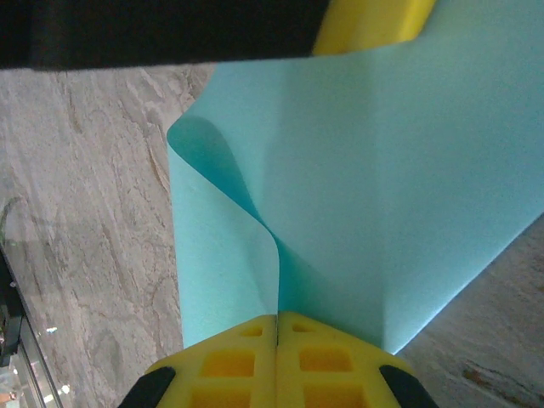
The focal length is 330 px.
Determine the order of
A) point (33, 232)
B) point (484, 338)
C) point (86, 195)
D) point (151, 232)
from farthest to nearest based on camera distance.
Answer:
point (33, 232)
point (86, 195)
point (151, 232)
point (484, 338)

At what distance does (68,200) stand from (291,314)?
18.2cm

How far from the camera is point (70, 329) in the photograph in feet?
0.686

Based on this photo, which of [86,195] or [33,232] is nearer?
[86,195]

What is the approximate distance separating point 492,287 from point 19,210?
0.338 metres

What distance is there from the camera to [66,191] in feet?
0.686

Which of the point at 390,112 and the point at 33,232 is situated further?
the point at 33,232

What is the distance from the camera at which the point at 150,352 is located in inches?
5.76

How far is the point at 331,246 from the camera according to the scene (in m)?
0.086

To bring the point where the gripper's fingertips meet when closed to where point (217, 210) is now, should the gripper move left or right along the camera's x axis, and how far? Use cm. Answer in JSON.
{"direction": "left", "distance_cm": 2.0}

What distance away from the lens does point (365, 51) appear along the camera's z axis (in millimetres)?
78

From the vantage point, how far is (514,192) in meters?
0.061

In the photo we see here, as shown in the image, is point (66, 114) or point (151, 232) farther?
point (66, 114)

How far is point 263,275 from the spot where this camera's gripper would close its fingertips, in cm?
1.6

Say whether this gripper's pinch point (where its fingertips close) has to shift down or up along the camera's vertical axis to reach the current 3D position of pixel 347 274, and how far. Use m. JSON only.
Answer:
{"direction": "up", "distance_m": 0.018}

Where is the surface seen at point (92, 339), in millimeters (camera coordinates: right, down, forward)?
(-103, 77, 188)

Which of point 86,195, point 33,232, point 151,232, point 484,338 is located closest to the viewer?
point 484,338

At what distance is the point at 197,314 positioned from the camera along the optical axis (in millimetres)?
121

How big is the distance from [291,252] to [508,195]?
0.173 feet

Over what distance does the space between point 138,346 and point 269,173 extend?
11.2 cm

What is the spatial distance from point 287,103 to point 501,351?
0.076 metres

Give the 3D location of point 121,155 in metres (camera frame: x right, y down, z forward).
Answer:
(-0.073, -0.024, 0.160)

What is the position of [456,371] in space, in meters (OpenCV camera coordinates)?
(0.038, 0.035, 0.068)

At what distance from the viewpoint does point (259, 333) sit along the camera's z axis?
81mm

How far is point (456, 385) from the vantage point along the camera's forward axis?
6.8cm

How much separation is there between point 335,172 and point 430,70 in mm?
31

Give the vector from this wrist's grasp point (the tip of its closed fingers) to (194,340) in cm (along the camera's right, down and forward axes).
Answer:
(-3.0, 1.5, 2.9)
